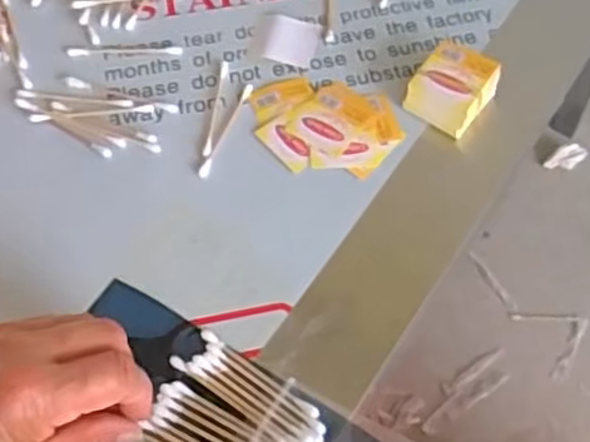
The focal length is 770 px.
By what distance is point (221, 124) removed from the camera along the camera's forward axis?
0.47m

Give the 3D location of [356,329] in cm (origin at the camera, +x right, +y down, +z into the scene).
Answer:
(3.2, 5.6, 39.4)

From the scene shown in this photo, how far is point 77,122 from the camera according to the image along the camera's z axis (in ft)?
1.55

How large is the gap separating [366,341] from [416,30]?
224 millimetres

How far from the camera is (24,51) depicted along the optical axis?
1.648 ft

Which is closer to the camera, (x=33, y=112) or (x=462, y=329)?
(x=33, y=112)

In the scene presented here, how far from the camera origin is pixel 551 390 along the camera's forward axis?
0.84 meters

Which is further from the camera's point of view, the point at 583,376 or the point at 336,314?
the point at 583,376

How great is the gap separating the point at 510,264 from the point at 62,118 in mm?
606

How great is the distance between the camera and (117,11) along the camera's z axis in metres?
0.52

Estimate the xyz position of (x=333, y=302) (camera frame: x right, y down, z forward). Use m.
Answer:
(0.021, 0.043, 0.405)

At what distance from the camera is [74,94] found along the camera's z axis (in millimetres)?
484

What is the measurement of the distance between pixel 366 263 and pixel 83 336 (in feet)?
0.50

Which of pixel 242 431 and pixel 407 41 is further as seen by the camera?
pixel 407 41

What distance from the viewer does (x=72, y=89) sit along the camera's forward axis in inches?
19.06

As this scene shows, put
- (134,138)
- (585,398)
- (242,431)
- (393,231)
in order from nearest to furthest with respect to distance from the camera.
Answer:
(242,431), (393,231), (134,138), (585,398)

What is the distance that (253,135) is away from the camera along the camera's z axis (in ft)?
1.52

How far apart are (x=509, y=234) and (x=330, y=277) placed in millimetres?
575

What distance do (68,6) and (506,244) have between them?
60.1 cm

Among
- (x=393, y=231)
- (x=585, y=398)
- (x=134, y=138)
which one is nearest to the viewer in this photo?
(x=393, y=231)

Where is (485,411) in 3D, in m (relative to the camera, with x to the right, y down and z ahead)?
(0.208, 0.208, 0.832)

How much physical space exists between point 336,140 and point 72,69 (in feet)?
0.58

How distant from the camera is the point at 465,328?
87.2 centimetres
